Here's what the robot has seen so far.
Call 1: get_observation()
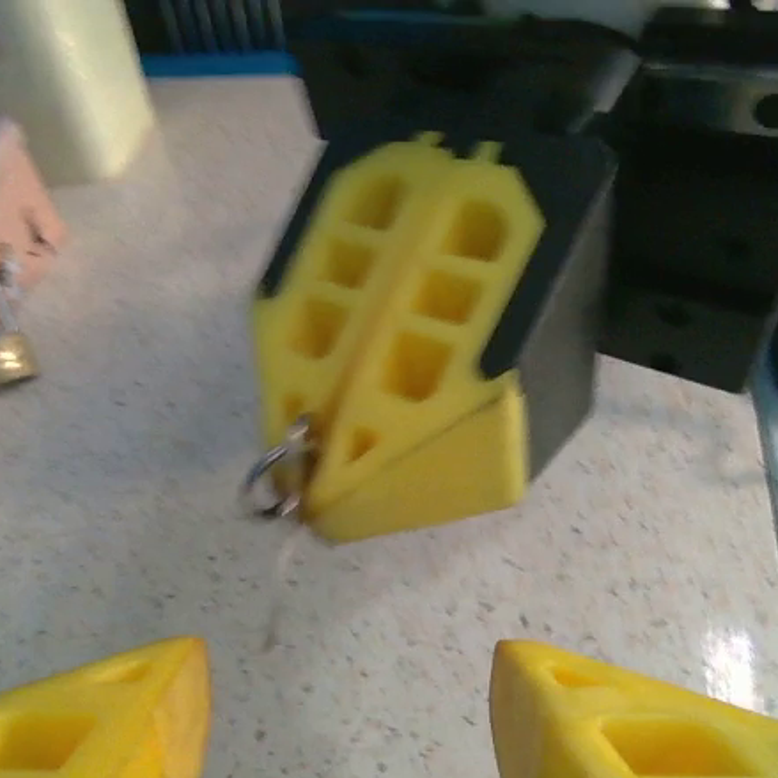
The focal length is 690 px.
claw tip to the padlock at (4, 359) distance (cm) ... 35.7
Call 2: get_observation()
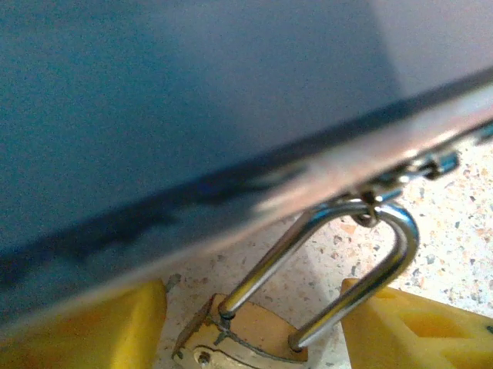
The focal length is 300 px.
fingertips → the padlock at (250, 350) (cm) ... 2.0
